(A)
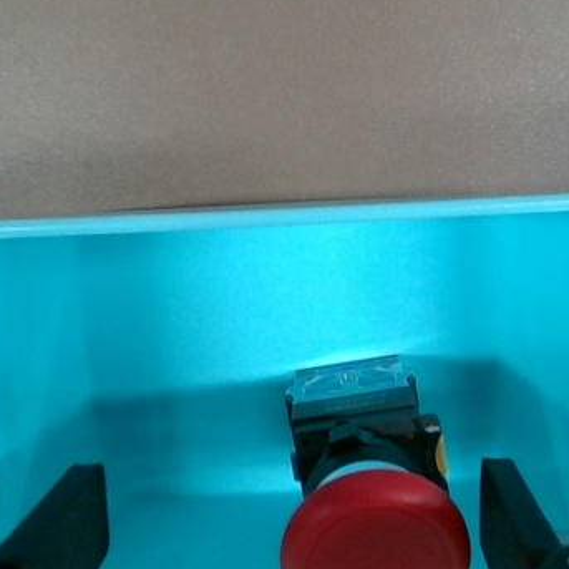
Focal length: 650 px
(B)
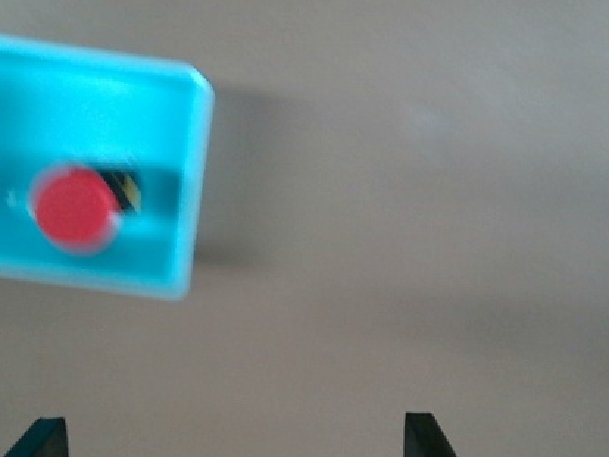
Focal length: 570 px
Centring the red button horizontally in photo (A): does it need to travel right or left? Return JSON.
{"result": "left"}
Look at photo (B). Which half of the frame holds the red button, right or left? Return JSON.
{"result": "left"}
